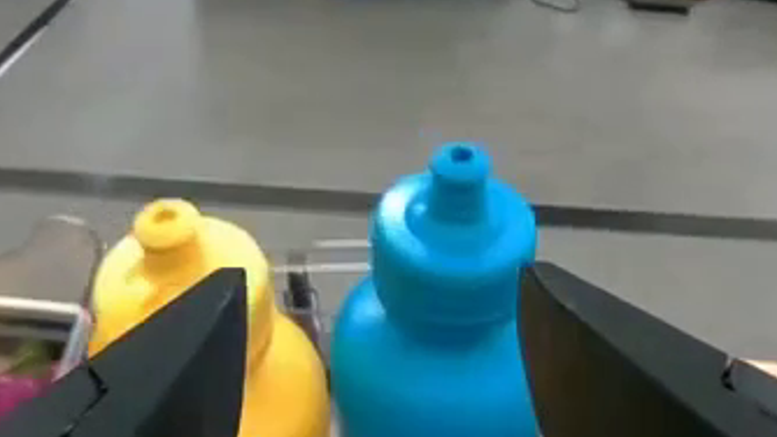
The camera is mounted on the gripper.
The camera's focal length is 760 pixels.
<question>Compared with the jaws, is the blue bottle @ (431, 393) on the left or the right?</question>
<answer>right</answer>
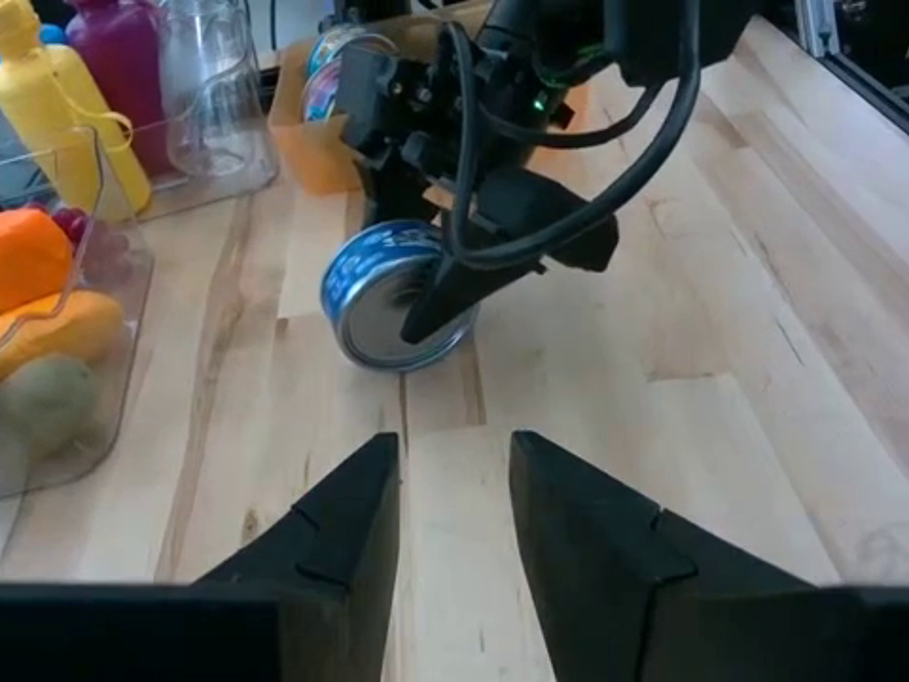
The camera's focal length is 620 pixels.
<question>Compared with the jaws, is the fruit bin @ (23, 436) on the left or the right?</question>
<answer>left</answer>
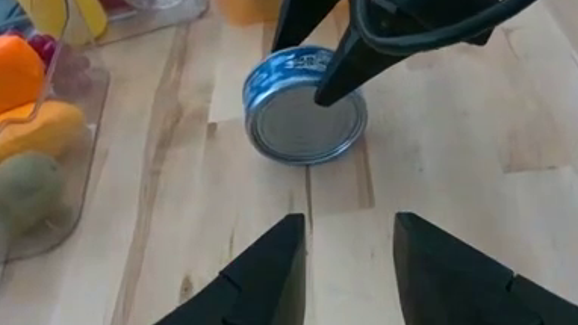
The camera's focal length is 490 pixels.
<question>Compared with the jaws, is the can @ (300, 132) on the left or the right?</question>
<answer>left</answer>
